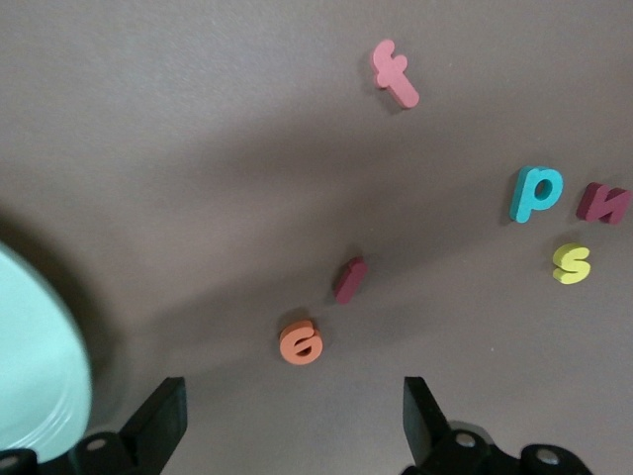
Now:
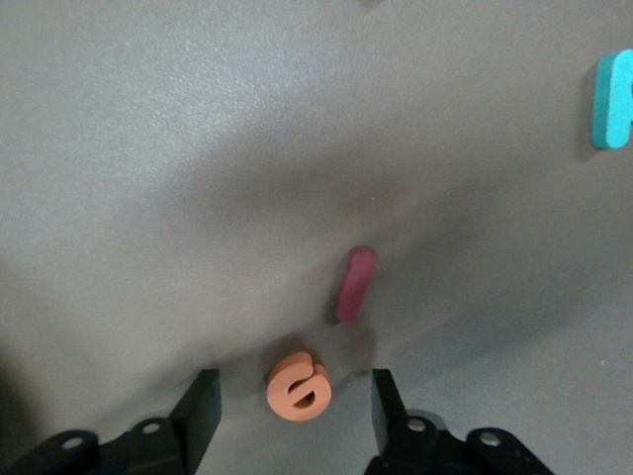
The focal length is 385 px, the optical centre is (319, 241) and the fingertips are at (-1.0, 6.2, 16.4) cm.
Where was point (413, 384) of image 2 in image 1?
[374, 349]
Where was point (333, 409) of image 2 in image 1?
[321, 359]
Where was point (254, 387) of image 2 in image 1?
[270, 339]
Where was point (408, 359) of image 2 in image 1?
[374, 333]
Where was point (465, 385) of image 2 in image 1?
[406, 354]
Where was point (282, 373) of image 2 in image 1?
[291, 333]
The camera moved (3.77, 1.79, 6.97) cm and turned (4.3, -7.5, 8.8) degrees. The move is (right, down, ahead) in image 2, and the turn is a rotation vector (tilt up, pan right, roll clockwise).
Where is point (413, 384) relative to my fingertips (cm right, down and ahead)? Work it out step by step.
In image 1: (374, 349)
Lens distortion: small
Without the rotation = (374, 349) rotated by (-4.3, 7.5, -8.8) degrees = (448, 370)
Parallax in x = 448 − 413 = 35 px
Pixels from centre = 448 − 319 = 129 px
Depth = (focal length × move right − pixels from centre × move ahead) / parallax = (385 × 3.77 − 129 × 6.97) / 35 = (1451.45 − 899.13) / 35 = 552.32 / 35 = 15.8 cm
Right of the camera = (x − centre x) × depth / focal length = (413 − 319) × 15.8 / 385 = 3.9 cm
Down from the camera = (y − centre y) × depth / focal length = (384 − 241) × 15.8 / 385 = 5.9 cm
Offset = (right, down, depth) − fingertips = (3.9, 5.9, 15.8) − (-1.0, 6.2, 16.4) = (4.9, -0.3, -0.6) cm
Between the fingers? maybe
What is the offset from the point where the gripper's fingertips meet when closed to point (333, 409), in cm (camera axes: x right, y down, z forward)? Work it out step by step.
In image 1: (321, 359)
Lens distortion: small
Without the rotation = (321, 359) rotated by (-4.3, 7.5, -8.8) degrees = (393, 387)
Parallax in x = 393 − 333 = 60 px
Pixels from centre = 393 − 319 = 74 px
Depth = (focal length × move right − pixels from centre × move ahead) / parallax = (385 × 3.77 − 74 × 6.97) / 60 = (1451.45 − 515.78) / 60 = 935.67 / 60 = 15.6 cm
Right of the camera = (x − centre x) × depth / focal length = (333 − 319) × 15.6 / 385 = 0.6 cm
Down from the camera = (y − centre y) × depth / focal length = (409 − 241) × 15.6 / 385 = 6.8 cm
Offset = (right, down, depth) − fingertips = (0.6, 6.8, 15.6) − (-1.0, 6.2, 16.4) = (1.6, 0.6, -0.8) cm
Between the fingers? yes
